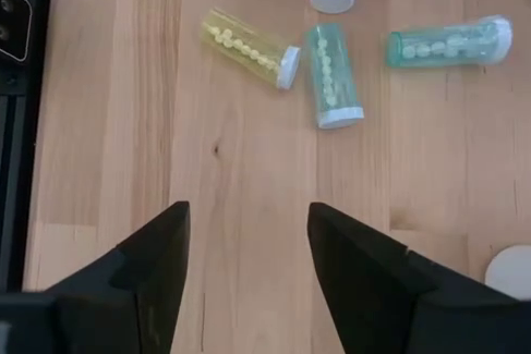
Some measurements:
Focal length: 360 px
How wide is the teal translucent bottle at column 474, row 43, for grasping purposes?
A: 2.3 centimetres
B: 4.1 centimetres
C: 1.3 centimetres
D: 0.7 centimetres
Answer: A
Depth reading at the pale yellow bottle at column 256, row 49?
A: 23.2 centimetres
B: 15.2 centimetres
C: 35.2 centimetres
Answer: A
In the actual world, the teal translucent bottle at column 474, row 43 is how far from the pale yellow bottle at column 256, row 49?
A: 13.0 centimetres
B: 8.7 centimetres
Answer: A
